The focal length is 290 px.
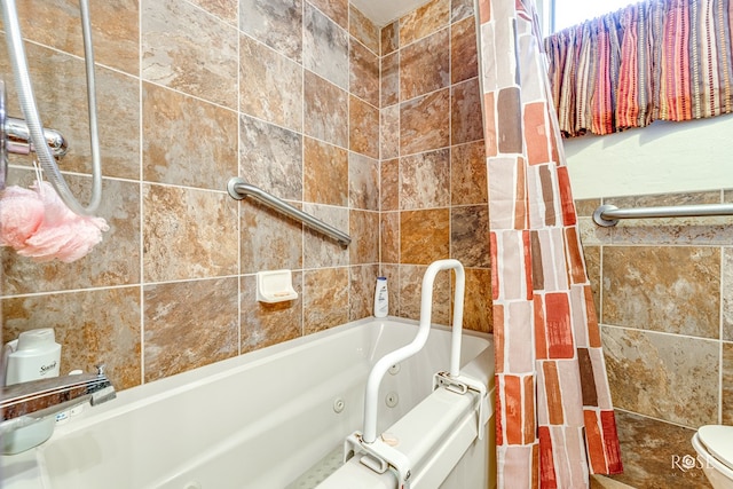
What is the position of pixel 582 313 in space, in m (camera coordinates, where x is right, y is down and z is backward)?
(0.68, 0.22, -0.92)

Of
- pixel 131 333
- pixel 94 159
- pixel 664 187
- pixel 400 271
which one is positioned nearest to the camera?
pixel 94 159

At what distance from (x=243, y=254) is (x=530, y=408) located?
0.97 meters

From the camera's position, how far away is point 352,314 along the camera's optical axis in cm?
140

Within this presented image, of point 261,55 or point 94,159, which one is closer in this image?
point 94,159

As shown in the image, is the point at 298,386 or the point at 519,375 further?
the point at 298,386

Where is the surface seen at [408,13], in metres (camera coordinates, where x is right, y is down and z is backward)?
(0.21, -1.14, -1.44)

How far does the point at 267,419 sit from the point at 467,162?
1.23 metres

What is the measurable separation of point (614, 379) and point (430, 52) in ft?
5.02

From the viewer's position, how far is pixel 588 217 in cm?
105

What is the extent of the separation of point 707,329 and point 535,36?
1012mm

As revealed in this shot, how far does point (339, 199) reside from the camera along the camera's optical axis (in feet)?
4.36

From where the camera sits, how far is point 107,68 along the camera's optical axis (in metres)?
0.72

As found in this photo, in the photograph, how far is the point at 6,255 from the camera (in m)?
0.60

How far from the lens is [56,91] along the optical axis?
654 millimetres

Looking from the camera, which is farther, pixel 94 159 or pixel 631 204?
pixel 631 204

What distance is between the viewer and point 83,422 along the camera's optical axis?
0.63 meters

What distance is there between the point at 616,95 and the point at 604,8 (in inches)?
14.7

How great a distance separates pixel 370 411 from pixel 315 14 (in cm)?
145

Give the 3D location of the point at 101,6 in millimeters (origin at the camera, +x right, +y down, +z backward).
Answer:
(-643, -578, -709)

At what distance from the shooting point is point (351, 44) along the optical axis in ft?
4.51

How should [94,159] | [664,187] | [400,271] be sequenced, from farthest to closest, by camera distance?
[400,271] → [664,187] → [94,159]

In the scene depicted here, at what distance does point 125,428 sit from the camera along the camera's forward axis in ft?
2.22
